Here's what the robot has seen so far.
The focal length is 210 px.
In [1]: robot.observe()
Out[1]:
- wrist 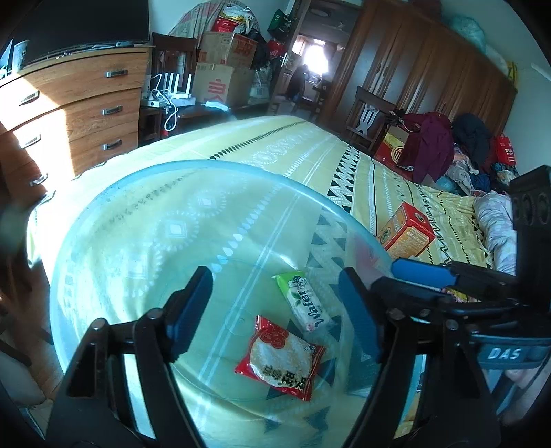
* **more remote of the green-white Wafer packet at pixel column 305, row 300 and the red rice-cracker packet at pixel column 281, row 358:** The green-white Wafer packet.
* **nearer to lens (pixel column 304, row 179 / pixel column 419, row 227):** Pixel column 419, row 227.
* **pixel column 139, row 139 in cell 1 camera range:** 100.0 cm.
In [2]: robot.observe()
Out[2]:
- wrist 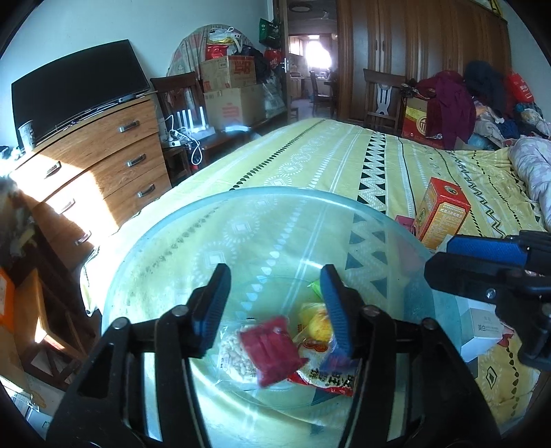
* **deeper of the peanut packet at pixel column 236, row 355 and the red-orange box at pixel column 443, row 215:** The red-orange box.
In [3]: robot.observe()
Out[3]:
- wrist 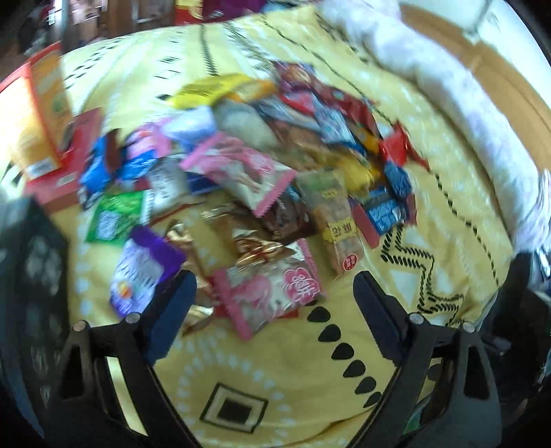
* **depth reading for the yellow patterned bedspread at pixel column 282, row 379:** 10.9 cm.
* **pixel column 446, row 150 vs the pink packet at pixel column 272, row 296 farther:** Pixel column 446, row 150.
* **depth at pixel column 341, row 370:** 11.4 cm.
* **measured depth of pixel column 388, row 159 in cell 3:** 21.4 cm.
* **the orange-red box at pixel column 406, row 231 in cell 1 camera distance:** 32.5 cm.
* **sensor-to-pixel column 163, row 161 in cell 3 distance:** 16.1 cm.
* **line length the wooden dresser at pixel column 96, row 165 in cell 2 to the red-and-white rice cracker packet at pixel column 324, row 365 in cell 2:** 102.7 cm.
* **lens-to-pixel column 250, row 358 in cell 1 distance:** 18.9 cm.
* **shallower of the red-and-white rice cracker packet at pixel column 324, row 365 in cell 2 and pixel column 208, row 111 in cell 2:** The red-and-white rice cracker packet at pixel column 324, row 365 in cell 2.
